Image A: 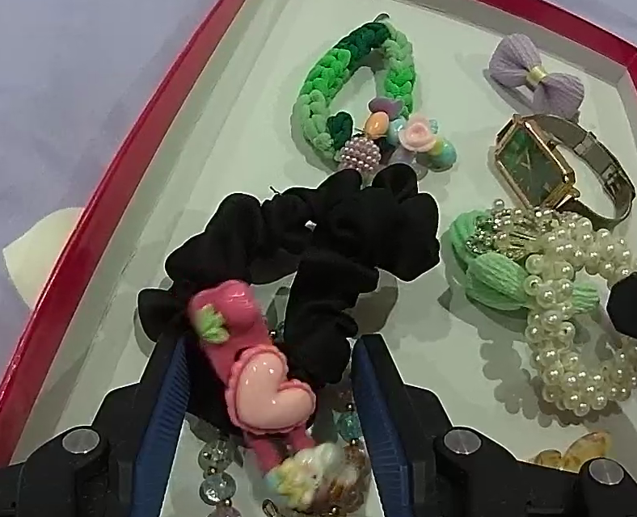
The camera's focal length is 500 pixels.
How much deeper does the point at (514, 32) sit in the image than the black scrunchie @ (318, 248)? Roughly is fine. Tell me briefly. Just about 12cm.
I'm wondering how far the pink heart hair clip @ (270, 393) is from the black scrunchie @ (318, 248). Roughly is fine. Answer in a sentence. It comes to 4cm.
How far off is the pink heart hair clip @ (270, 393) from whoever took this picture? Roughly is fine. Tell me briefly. Looks like 11cm.
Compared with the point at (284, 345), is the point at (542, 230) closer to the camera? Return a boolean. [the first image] false
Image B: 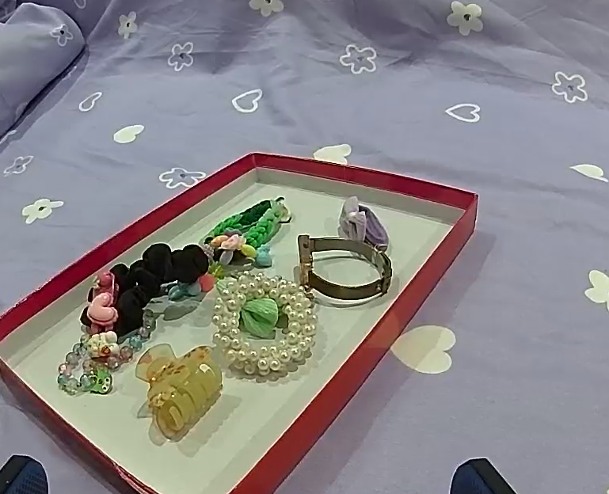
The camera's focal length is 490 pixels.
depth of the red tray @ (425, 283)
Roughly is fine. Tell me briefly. 28cm from the camera.
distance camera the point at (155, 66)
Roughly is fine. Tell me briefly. About 62cm.
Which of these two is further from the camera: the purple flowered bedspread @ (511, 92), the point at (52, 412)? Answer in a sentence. It would be the purple flowered bedspread @ (511, 92).
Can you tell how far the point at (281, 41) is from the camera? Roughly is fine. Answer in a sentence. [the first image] Its depth is about 20cm.
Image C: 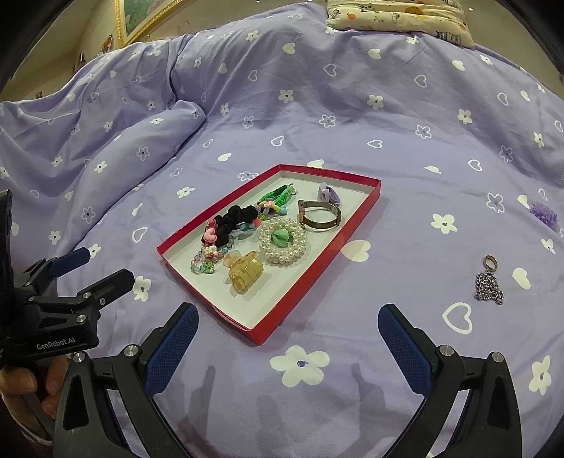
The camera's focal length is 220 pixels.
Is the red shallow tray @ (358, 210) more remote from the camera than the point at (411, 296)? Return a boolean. true
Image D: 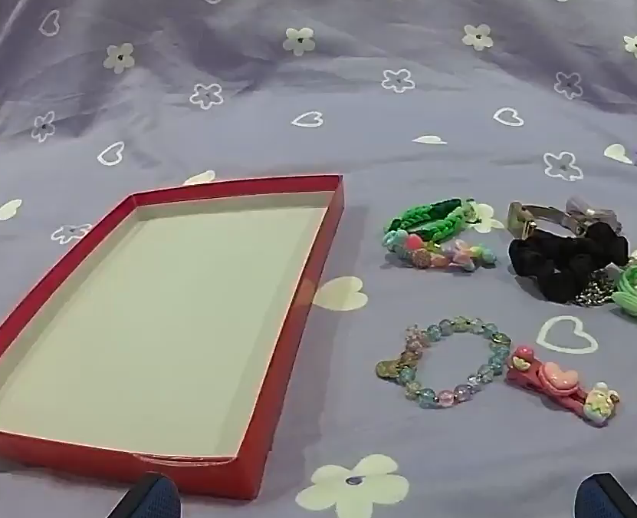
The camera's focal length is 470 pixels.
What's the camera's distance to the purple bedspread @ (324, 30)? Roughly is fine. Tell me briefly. 59cm from the camera.
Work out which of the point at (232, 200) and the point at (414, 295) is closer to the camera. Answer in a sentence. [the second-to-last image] It's the point at (414, 295).
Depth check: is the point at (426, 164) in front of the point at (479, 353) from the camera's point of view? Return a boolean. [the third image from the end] false
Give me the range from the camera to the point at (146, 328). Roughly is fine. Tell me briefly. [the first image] Around 12cm.
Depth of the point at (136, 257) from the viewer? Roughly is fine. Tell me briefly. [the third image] About 30cm from the camera.
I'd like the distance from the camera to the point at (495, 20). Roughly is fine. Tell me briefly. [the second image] About 50cm.
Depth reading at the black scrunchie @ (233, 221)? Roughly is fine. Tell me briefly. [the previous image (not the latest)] 29cm, roughly.
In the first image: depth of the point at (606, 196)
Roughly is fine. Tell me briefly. Somewhere near 19cm.
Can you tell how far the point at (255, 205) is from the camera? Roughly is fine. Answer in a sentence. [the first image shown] The camera is 13cm from the point at (255, 205).
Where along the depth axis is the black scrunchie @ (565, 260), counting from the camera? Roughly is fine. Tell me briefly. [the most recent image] Depth: 28cm.
